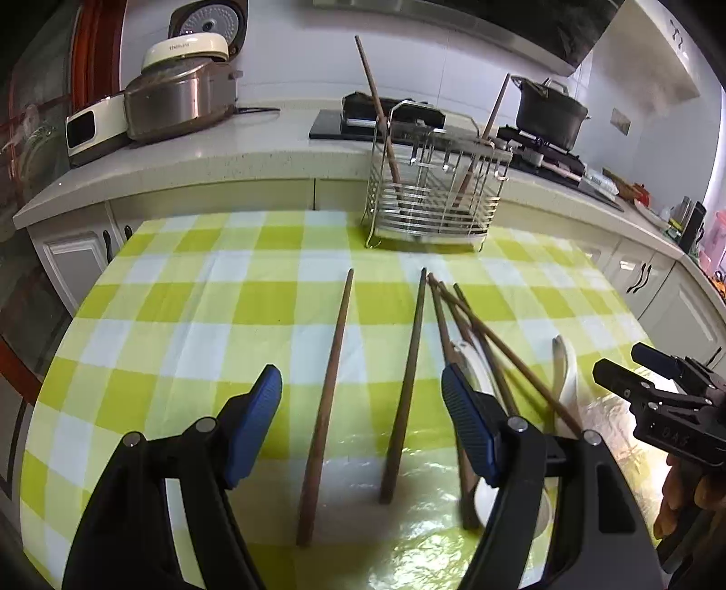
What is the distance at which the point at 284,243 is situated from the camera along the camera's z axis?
32.6 cm

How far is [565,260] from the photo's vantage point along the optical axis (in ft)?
1.302

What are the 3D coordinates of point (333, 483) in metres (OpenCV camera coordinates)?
(-0.018, 0.114, 0.145)

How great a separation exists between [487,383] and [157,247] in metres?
0.409

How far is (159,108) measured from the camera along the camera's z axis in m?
0.364

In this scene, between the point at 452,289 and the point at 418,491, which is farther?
the point at 452,289

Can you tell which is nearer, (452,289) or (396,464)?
(396,464)

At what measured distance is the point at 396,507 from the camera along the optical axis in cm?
13.6

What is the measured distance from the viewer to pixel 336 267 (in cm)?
30.1

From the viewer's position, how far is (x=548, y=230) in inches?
17.66

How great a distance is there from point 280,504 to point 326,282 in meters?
0.208

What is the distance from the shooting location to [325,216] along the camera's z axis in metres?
0.385

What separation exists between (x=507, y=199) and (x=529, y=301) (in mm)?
183

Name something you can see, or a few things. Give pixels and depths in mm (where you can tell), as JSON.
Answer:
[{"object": "checked tablecloth", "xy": [204, 290], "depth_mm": 253}, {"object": "wire utensil rack", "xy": [433, 194]}]

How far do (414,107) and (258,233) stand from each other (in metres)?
0.407

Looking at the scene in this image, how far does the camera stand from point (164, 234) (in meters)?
0.325

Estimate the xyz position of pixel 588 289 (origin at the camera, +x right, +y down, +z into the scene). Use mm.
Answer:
(364, -15, 342)
